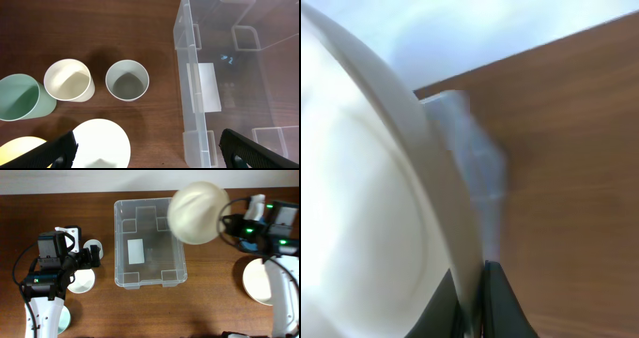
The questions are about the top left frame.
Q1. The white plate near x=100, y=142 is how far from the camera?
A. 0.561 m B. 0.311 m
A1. B

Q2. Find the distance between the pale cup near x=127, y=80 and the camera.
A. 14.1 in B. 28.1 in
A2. A

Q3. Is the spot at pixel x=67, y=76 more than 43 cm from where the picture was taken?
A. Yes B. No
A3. B

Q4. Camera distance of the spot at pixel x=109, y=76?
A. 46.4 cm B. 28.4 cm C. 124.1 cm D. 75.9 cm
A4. B

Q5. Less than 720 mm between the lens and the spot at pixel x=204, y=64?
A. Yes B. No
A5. A

